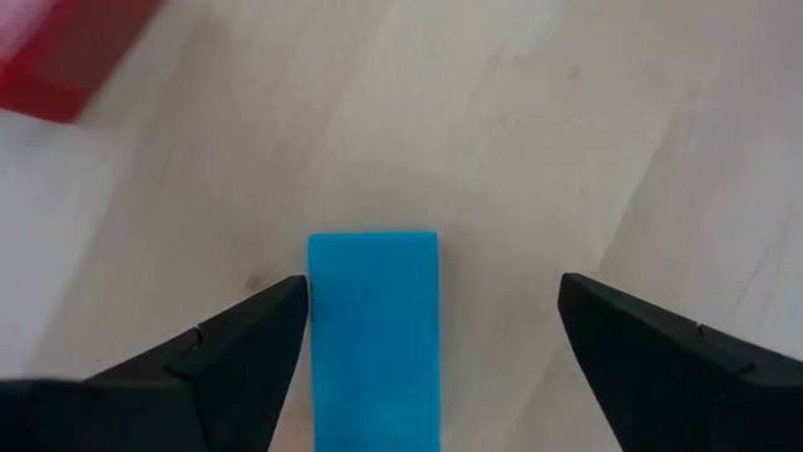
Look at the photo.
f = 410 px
Should the hand be moved left or right to match up with the blue block seen at (x=374, y=268)? Return JSON.

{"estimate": "left"}

